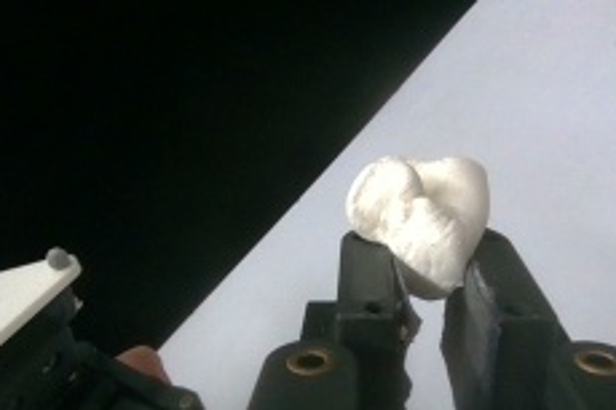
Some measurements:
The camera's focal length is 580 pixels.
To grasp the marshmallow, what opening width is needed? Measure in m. Around 0.023 metres.
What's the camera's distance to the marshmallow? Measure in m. Around 0.095 metres.
